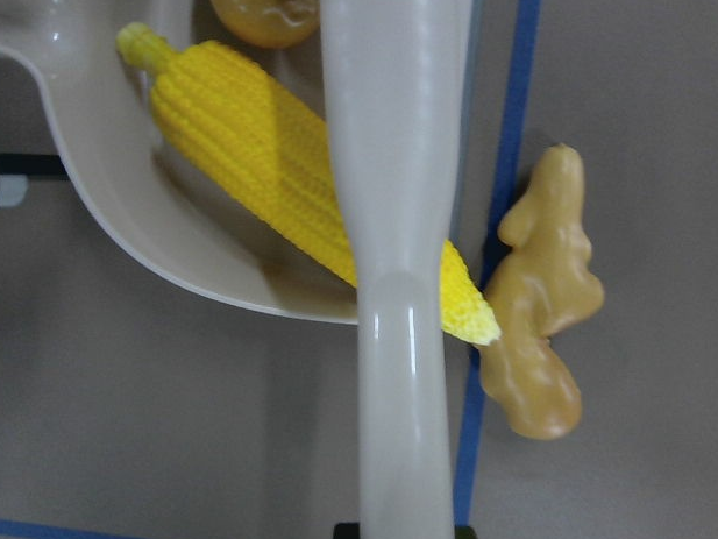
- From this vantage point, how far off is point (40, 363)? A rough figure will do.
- 29 cm
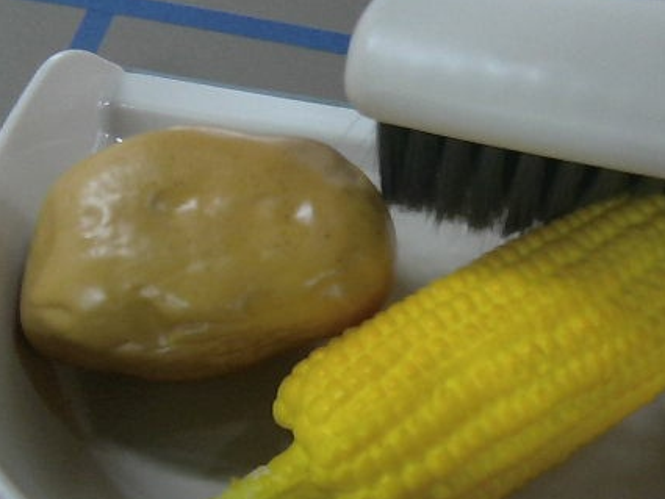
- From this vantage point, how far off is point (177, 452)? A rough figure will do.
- 19 cm
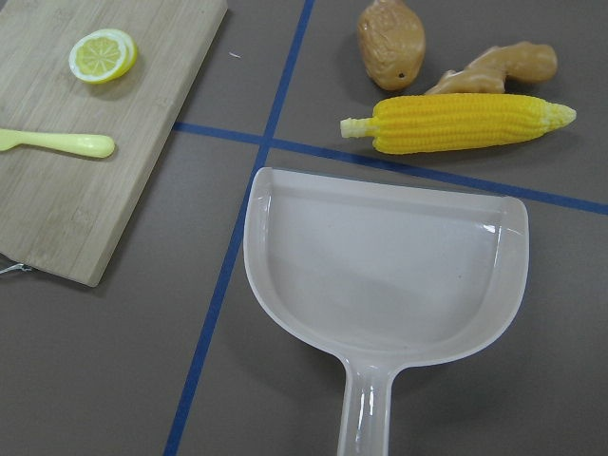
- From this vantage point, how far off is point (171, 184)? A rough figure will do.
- 42 cm
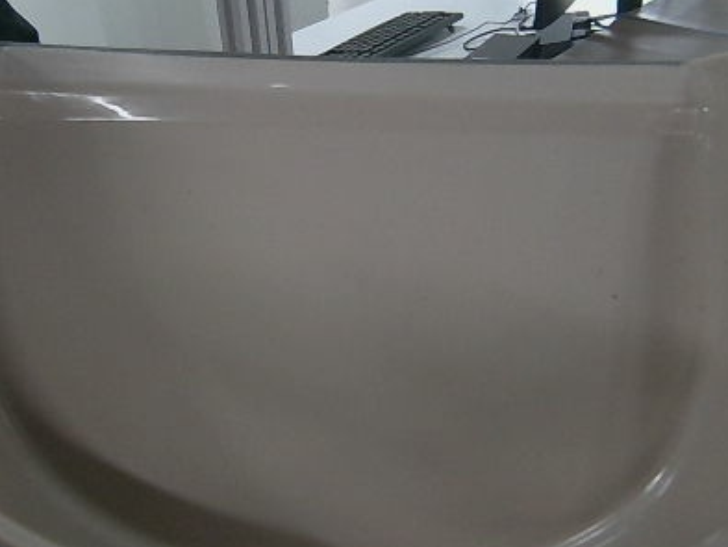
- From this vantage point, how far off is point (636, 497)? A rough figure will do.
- 21 cm
